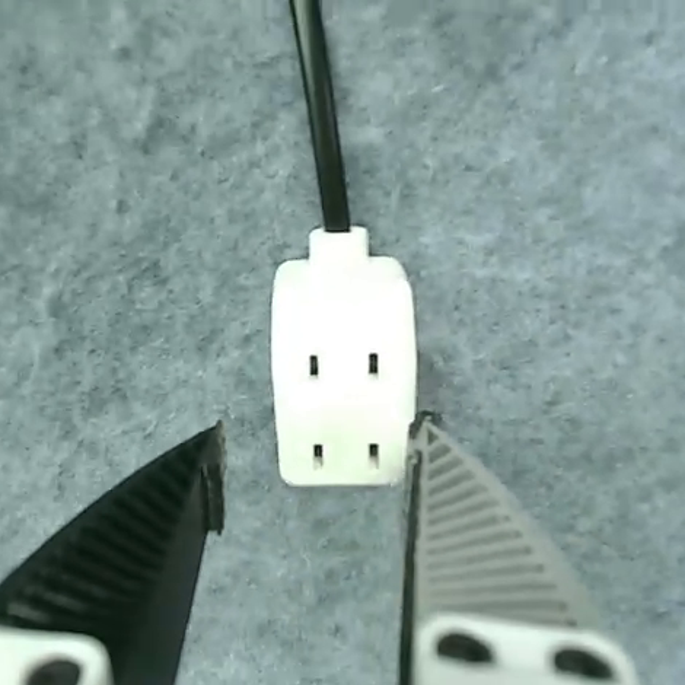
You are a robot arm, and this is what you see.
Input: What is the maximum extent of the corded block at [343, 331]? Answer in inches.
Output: About 2.0 in
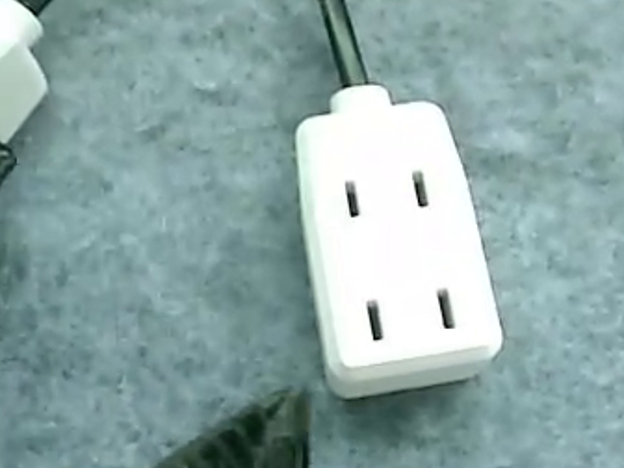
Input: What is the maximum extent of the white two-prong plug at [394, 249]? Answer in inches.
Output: About 2.3 in
